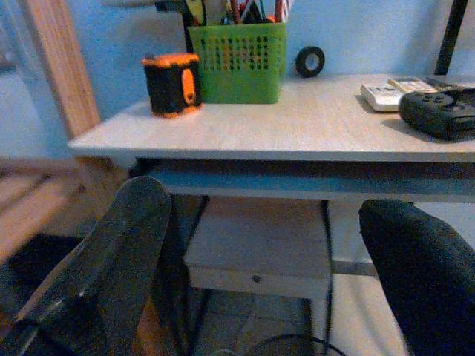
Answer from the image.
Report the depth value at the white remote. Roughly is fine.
About 17 inches from the camera.
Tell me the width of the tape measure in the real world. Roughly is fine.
That'd be about 3 inches.
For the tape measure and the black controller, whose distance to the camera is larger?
My answer is the tape measure.
